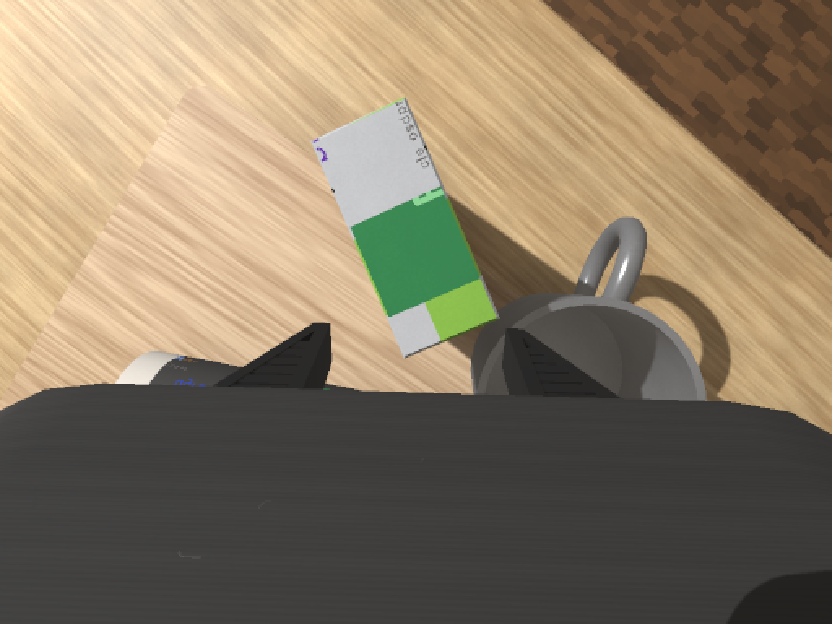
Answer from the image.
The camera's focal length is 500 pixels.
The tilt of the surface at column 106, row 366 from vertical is 90 deg.
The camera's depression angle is 84 deg.
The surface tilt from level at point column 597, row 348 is 0 deg.
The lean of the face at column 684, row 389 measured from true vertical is 0 deg.
